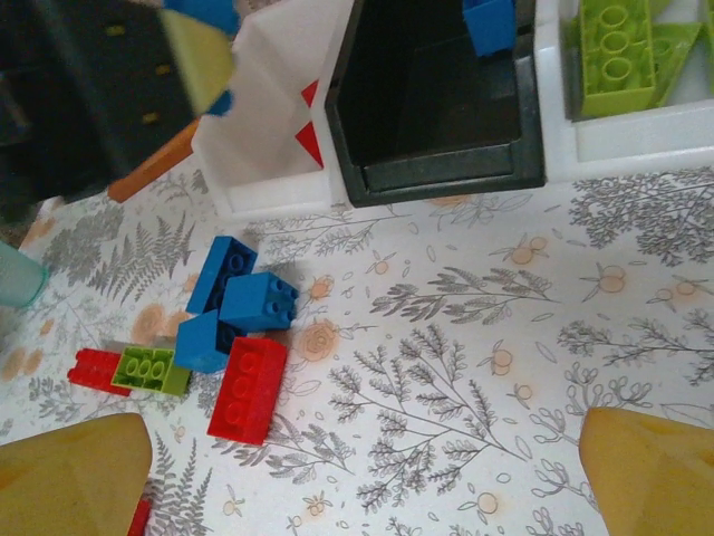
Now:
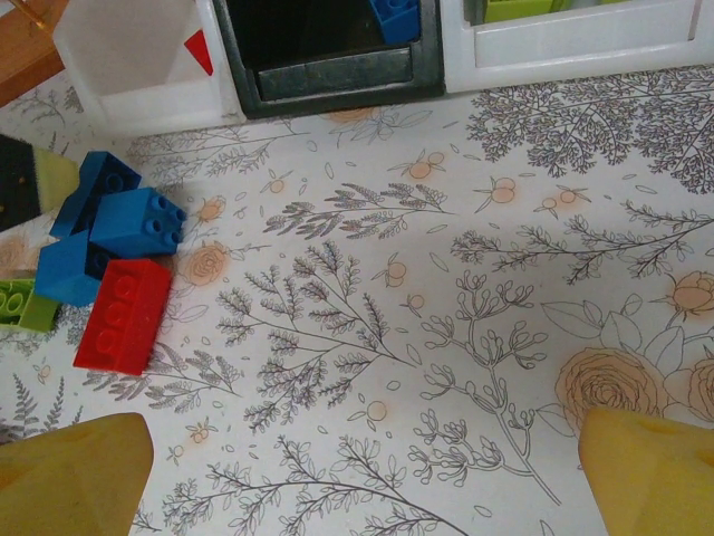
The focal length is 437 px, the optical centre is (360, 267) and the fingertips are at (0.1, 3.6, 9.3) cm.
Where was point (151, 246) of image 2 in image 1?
[269, 323]
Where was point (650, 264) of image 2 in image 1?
out of view
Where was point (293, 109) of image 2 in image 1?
[397, 198]
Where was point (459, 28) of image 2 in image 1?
[560, 126]
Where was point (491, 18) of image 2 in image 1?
[589, 111]
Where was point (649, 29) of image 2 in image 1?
out of view
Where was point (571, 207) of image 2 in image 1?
[690, 299]
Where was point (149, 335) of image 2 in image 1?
[269, 407]
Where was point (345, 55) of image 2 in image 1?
[446, 151]
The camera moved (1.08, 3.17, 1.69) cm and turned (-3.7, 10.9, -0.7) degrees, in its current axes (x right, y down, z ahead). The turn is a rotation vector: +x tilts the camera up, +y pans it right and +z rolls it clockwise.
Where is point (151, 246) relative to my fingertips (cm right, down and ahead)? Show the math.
Match in image 1: (269, 323)
Lens distortion: small
With the camera's turn undone = (269, 323) rotated by (3.7, -10.9, 0.7) degrees = (178, 295)
Disparity in y = 295 - 246 = 49 px
Pixels from centre = 295 - 267 = 28 px
Depth = (focal length · move down - pixels from centre · move ahead) / disparity = (437 · 3.17 - 28 · 1.69) / 49 = (1385.29 - 47.32) / 49 = 1337.97 / 49 = 27.3 cm
Right of the camera ≈ -13.2 cm
Down from the camera ≈ -1.4 cm
From the fingertips = (right, down, depth) - fingertips = (-13.2, -1.4, 27.3) - (0.1, 3.6, 9.3) = (-13.3, -5.0, 18.0) cm
Would closing now pinch that exact spot? no
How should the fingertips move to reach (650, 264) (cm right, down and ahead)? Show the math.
Match in image 1: out of view, so can't triangulate
Estimated depth ≈ 18.7 cm
Right of the camera ≈ 12.6 cm
Down from the camera ≈ -0.2 cm
From the fingertips = (right, down, depth) - fingertips = (12.6, -0.2, 18.7) - (0.1, 3.6, 9.3) = (12.5, -3.8, 9.4) cm
Would closing now pinch that exact spot? no
